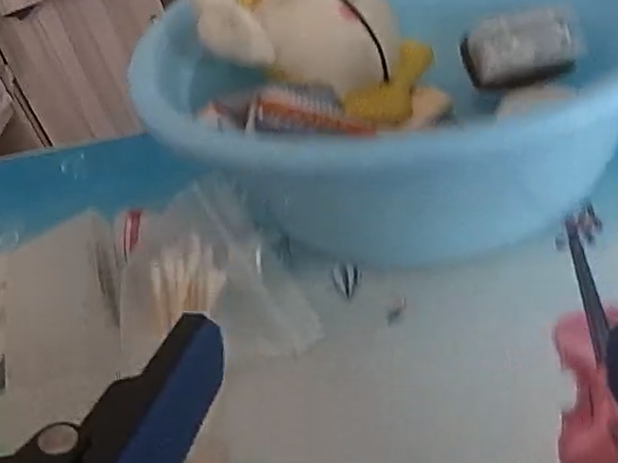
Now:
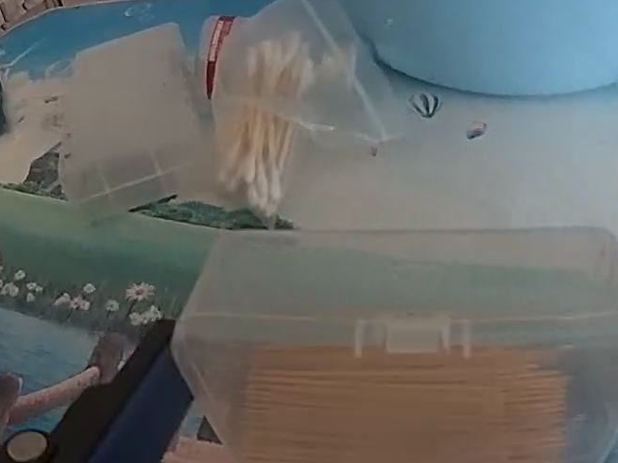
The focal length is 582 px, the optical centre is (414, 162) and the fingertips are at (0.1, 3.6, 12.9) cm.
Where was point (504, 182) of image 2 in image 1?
[422, 378]
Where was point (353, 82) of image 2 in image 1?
[259, 287]
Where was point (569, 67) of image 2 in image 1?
[492, 223]
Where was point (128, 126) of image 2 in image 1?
[59, 351]
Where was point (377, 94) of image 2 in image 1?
[283, 296]
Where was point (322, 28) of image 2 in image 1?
[221, 228]
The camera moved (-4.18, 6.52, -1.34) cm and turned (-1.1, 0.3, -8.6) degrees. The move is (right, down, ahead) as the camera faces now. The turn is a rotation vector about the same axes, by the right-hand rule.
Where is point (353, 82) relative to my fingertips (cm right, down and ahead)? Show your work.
Same point in image 1: (259, 287)
Lens distortion: small
Corrected for the turn = (259, 287) rotated by (1.1, -0.3, 8.6) degrees = (240, 251)
Shift in y = 251 - 82 = 169 px
Pixels from centre = 251 - 162 = 89 px
Depth = (focal length * move down - pixels from centre * move ahead) / shift = (582 * 6.52 - 89 * (-1.34)) / 169 = (3794.64 - (-119.26)) / 169 = 3913.9 / 169 = 23.2 cm
Right of the camera = (x - centre x) * depth / focal length = (353 - 414) * 23.2 / 582 = -2.4 cm
Down from the camera = (y - centre y) * depth / focal length = (82 - 162) * 23.2 / 582 = -3.2 cm
Offset = (right, down, depth) - fingertips = (-2.4, -3.2, 23.2) - (0.1, 3.6, 12.9) = (-2.5, -6.8, 10.3) cm
Between the fingers? no
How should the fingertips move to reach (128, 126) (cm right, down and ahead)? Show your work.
Same point in image 1: (59, 351)
Lens distortion: too large to triangulate
Depth by eye ≈ 20.2 cm
Right of the camera ≈ -10.9 cm
Down from the camera ≈ -1.4 cm
Offset = (right, down, depth) - fingertips = (-10.9, -1.4, 20.2) - (0.1, 3.6, 12.9) = (-11.0, -5.0, 7.3) cm
Between the fingers? no
